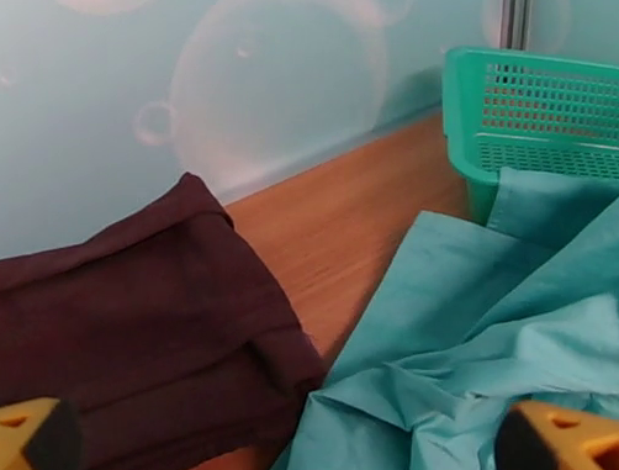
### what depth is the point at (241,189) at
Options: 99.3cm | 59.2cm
59.2cm

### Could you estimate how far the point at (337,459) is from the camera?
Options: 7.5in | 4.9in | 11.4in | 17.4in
11.4in

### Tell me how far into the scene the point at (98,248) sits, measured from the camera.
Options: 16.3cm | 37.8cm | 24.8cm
37.8cm

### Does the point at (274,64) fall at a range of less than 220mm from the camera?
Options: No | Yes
No

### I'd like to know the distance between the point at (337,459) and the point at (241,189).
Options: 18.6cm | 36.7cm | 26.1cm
36.7cm

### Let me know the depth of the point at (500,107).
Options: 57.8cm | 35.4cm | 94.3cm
57.8cm

